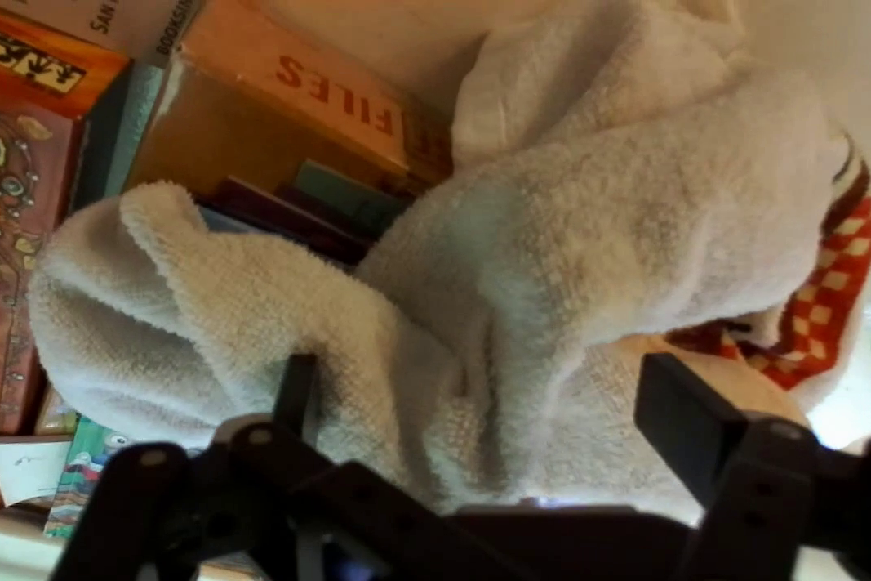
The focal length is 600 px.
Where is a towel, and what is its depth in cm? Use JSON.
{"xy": [616, 227], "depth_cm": 13.4}
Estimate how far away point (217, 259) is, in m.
0.150
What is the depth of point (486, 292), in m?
0.144
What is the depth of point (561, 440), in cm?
17.8
